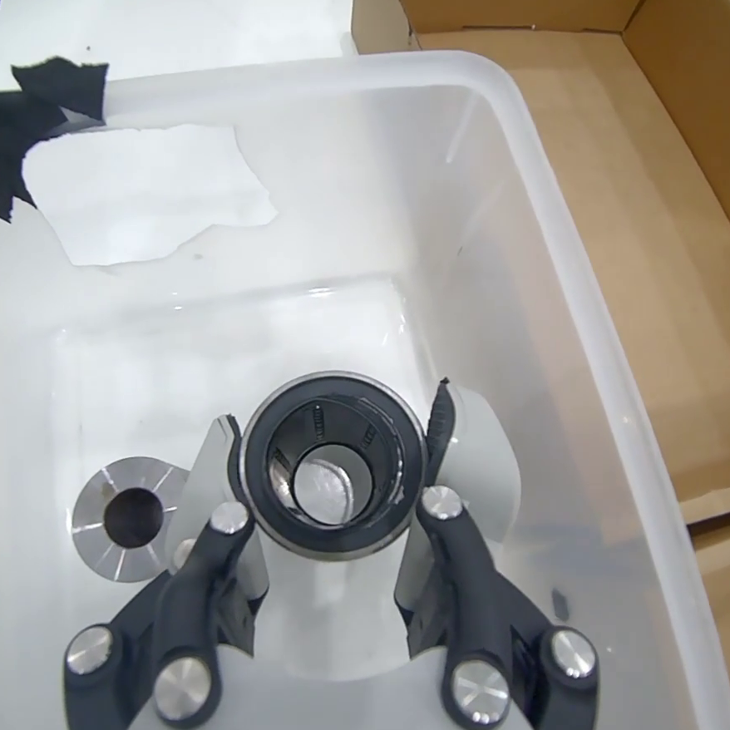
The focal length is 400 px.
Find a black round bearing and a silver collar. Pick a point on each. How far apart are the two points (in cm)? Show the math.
Black round bearing: pixel (255, 461), depth: about 10.3 cm
Silver collar: pixel (123, 517), depth: about 12.3 cm
Offset in the image plane: about 5.0 cm
Depth offset = 12.3 - 10.3 = 2.0 cm
Distance = sqrt(offset in the image plane^2 + depth offset^2) = sqrt(5.0^2 + 2.0^2) = 5.4 cm
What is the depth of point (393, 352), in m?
0.20
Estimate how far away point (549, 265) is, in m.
0.10
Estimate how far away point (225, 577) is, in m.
0.08
